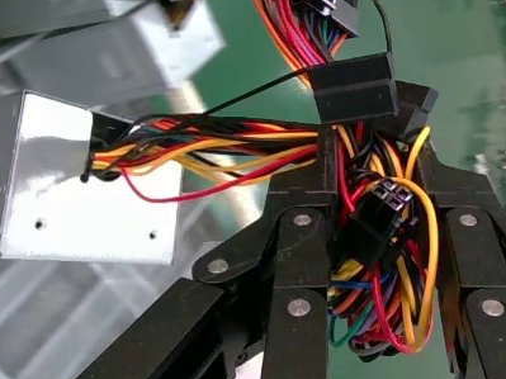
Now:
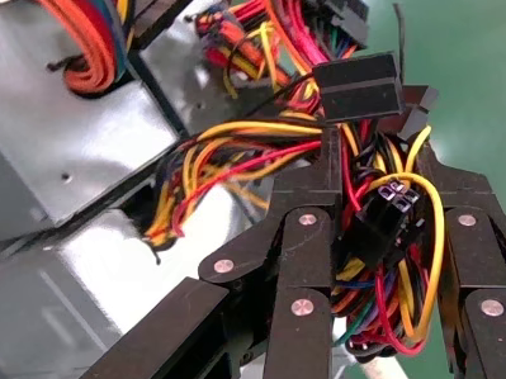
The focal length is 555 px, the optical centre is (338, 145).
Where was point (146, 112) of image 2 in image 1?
out of view
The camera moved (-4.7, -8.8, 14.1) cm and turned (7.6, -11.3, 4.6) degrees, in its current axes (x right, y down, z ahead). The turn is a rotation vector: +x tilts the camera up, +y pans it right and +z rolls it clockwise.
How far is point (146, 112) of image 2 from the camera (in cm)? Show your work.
Same point in image 1: out of view, so can't triangulate
Estimated depth ~ 21.5 cm
